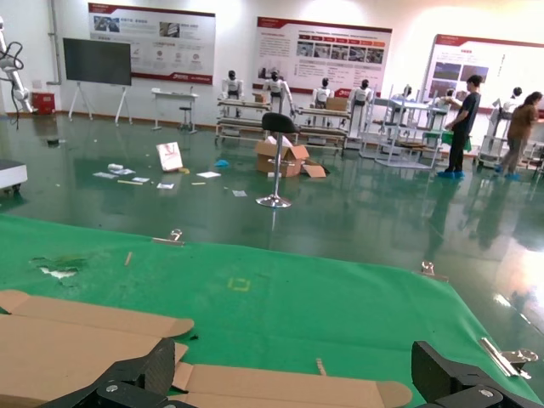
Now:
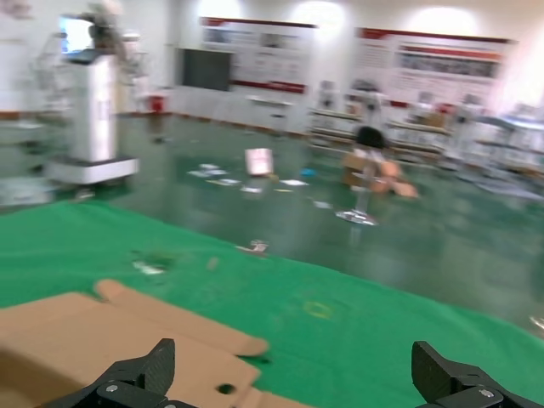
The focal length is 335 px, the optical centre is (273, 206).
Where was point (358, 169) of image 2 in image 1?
[271, 155]
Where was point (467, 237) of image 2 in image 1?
[373, 208]
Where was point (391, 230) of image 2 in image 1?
[307, 210]
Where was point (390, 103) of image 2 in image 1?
[295, 90]
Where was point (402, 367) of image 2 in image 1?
[320, 320]
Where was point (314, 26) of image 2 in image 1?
[213, 15]
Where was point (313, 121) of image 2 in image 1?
[222, 111]
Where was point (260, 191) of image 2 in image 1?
[175, 187]
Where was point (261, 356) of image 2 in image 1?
[188, 334]
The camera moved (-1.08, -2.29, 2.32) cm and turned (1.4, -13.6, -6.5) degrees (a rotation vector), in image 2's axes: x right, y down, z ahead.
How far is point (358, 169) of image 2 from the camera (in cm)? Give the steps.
Match in image 1: (271, 155)
Lens distortion: small
Without the rotation = (271, 155) rotated by (-1.4, 13.6, 6.5) degrees = (357, 167)
Disparity in y = 167 − 169 = -2 px, too small to triangulate
Estimated depth ≈ 387.3 cm
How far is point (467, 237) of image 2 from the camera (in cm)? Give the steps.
Match in image 1: (373, 208)
Lens distortion: small
Without the rotation = (373, 208) rotated by (-1.4, 13.6, 6.5) degrees = (467, 234)
Disparity in y = 234 − 237 = -3 px, too small to triangulate
Estimated depth ≈ 292.9 cm
